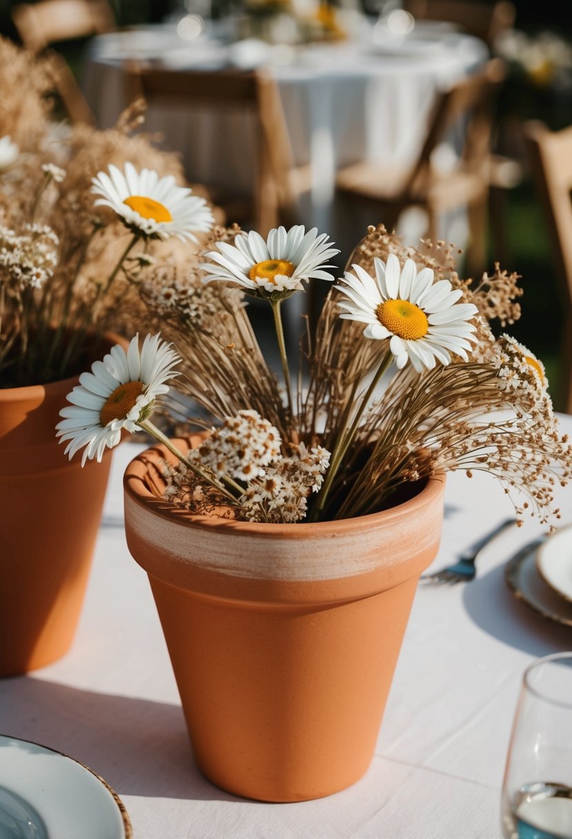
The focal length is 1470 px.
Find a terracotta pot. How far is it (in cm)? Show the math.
Location: (280, 630)
Edge pixels: (197, 436), (330, 791)
Span in pixels = √((330 - 197)² + (791 - 436)²) = 379 px
Physical span ≈ 16.9 cm
Distance = focal length × physical span / span in pixels = 1470 × 16.9 / 379 = 65.5 cm
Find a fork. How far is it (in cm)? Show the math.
Location: (466, 559)
Edge pixels: (437, 584), (515, 519)
Span in pixels = √((515 - 437)² + (584 - 519)²) = 102 px
Physical span ≈ 5.8 cm
Distance = focal length × physical span / span in pixels = 1470 × 5.8 / 102 = 83.6 cm
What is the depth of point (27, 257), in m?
0.728
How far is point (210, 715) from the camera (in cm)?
67.6
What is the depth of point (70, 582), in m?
0.777
